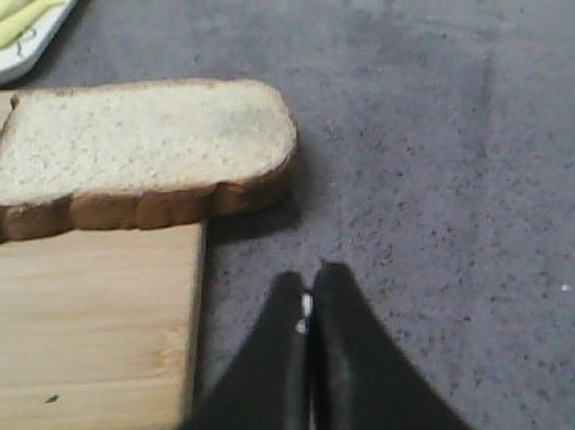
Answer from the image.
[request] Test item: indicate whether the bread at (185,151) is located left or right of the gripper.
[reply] Should be left.
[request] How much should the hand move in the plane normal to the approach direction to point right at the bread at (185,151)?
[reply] You'd move 5.8 cm to the left and 6.1 cm down.
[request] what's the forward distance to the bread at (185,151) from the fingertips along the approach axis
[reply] The bread at (185,151): 21.3 cm.
